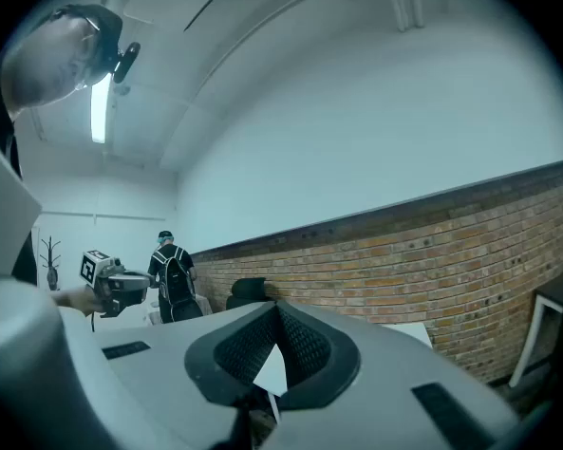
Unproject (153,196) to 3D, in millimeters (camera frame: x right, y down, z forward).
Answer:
(-2397, -552, 2121)

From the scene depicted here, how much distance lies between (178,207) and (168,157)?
3.138 feet

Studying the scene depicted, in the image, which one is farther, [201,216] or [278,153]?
[201,216]

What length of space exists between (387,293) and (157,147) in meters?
3.460

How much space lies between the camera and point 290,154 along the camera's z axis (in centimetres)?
94.9

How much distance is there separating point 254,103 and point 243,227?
1.290 m

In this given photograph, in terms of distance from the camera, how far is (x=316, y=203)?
2.715ft

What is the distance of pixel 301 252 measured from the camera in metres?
1.026

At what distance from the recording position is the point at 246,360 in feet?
0.198

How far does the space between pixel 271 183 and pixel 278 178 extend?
0.075 metres

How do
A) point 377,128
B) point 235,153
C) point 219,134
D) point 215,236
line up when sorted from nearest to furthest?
point 377,128 → point 235,153 → point 215,236 → point 219,134

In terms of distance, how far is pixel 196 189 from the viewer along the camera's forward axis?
1871mm

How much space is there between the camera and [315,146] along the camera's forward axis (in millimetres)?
845

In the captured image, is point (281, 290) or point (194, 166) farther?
point (194, 166)

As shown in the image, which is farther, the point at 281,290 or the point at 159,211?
the point at 159,211

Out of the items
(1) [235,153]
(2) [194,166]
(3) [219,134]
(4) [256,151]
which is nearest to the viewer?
(4) [256,151]

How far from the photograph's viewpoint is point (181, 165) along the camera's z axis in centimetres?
239.6

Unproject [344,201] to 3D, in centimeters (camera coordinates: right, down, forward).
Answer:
(33.7, -12.6, 73.7)

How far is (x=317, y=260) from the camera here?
95.0 cm

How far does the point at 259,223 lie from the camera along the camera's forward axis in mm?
1084

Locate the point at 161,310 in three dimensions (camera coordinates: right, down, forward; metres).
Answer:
(-1.262, 0.903, 1.091)

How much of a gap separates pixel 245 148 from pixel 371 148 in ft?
3.491

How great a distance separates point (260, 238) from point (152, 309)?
1.672 meters
